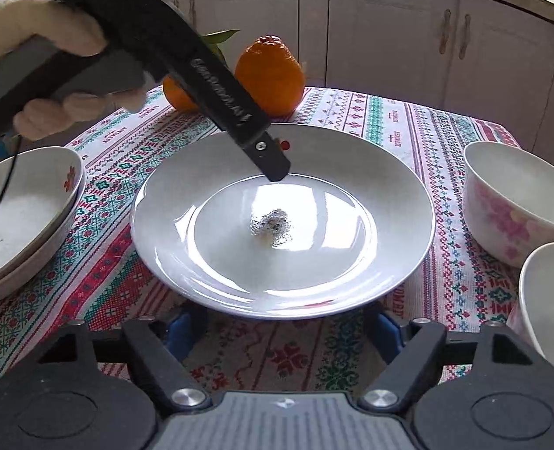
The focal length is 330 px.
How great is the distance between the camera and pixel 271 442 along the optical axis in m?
0.045

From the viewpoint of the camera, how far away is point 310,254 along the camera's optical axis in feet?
0.639

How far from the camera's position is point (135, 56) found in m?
0.146

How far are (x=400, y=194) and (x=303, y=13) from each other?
0.859m

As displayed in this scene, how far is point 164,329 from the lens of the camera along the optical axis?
0.309 feet

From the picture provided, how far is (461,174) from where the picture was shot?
275 millimetres

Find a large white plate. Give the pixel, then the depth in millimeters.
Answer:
(284, 221), 218 millimeters

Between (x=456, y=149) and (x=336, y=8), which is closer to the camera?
(x=456, y=149)

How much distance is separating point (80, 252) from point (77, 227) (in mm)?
32

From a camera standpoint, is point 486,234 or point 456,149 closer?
point 486,234

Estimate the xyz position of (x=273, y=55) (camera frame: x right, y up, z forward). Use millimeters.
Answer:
(-5, 181, 315)

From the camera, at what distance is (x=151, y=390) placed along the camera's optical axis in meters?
0.063

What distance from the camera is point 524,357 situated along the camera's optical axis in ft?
0.203

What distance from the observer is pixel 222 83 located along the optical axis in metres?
0.143

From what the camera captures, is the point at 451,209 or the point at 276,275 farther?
the point at 451,209

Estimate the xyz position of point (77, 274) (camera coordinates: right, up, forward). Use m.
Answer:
(-0.129, -0.031, 0.181)

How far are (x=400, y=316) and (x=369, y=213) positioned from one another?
0.079 meters

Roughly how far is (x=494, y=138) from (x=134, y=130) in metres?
0.456
